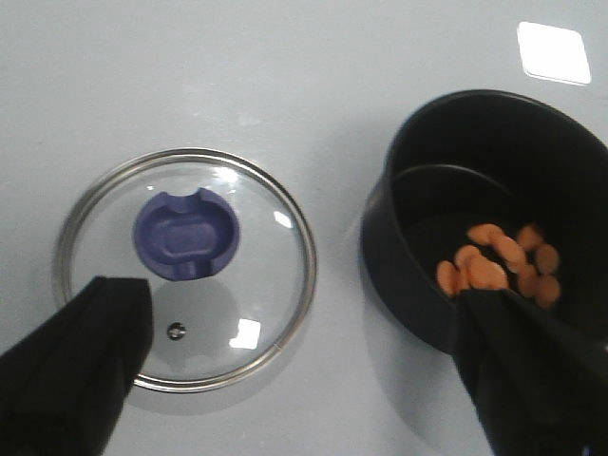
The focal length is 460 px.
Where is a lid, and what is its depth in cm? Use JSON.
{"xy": [193, 220], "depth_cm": 29.1}
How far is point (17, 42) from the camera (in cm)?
38.7
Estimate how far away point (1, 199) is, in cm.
32.8
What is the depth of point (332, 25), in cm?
44.9
